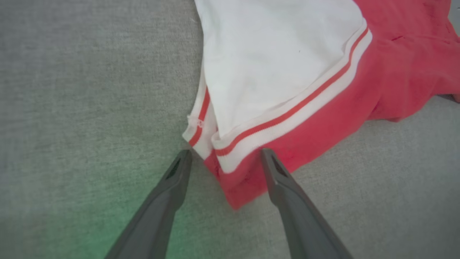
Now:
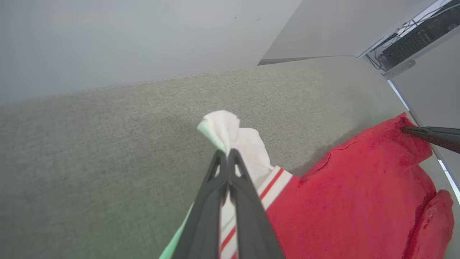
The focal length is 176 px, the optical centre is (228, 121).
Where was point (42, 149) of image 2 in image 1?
out of view
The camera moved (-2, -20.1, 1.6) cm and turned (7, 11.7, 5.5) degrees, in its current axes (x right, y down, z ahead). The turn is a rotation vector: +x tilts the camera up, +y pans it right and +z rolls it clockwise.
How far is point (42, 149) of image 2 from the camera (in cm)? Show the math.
In image 1: out of view, so can't triangulate
Estimated depth ≈ 13.7 cm
